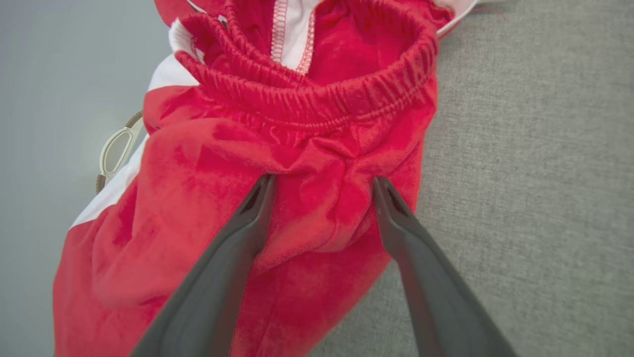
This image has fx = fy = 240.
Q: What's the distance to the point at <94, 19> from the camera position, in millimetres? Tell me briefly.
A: From the lens, the point at <94, 19> is about 448 mm away.
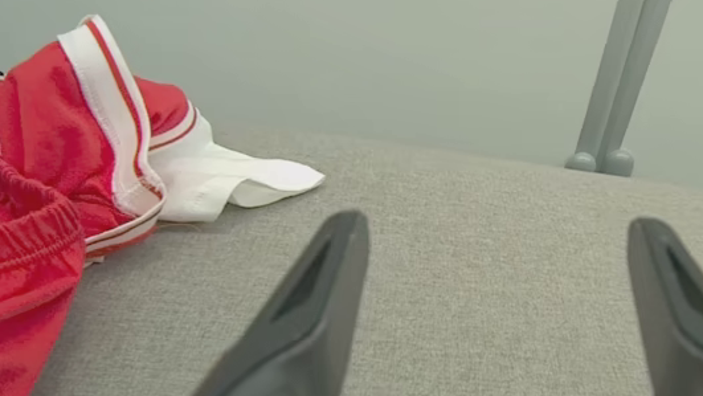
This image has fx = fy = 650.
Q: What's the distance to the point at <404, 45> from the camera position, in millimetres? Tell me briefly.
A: From the lens, the point at <404, 45> is about 721 mm away.
